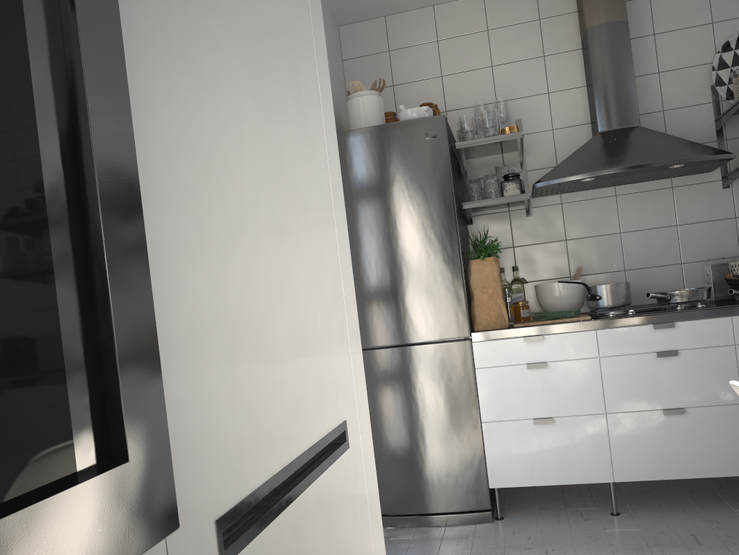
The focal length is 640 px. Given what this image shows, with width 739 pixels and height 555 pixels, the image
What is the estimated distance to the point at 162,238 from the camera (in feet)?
1.79

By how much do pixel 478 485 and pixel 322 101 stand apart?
2.12 meters

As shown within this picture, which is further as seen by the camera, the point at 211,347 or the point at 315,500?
the point at 315,500

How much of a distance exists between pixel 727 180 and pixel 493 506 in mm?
1937

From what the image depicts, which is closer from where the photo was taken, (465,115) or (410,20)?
(465,115)

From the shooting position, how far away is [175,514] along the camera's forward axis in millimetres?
492

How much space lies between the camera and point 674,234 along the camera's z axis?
10.5 ft

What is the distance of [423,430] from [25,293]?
2.55 metres

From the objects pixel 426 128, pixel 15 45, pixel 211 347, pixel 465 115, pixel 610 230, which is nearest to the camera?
pixel 15 45

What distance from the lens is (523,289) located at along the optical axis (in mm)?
3252

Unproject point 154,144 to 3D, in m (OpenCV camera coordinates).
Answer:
(-0.18, -0.14, 0.55)

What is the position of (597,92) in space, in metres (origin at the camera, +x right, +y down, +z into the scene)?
(1.10, -1.01, 3.08)

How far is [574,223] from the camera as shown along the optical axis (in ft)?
10.9

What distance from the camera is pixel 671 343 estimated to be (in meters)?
2.62

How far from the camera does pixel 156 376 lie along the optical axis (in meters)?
0.49

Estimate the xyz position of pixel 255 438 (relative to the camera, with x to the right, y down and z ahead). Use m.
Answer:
(-0.12, 0.14, 0.68)

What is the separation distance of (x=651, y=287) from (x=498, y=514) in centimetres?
139

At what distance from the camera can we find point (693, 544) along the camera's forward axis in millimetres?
2344

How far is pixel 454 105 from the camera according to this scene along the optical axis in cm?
344

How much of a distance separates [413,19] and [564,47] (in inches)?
32.1

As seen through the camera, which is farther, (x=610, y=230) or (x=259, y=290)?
(x=610, y=230)

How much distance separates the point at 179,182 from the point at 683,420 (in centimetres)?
257

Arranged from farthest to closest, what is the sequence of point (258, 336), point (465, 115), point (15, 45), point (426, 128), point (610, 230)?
point (610, 230), point (465, 115), point (426, 128), point (258, 336), point (15, 45)
